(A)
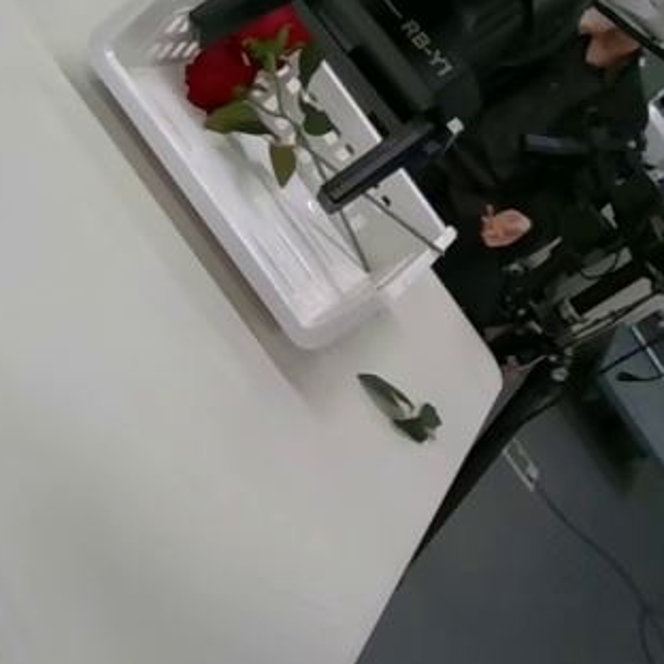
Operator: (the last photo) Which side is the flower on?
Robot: left
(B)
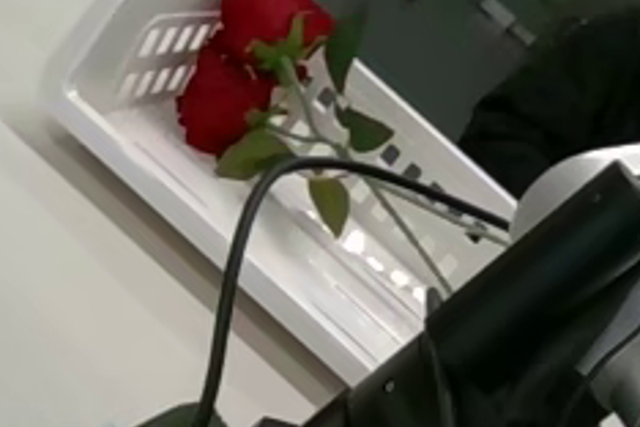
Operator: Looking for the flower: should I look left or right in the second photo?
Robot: left
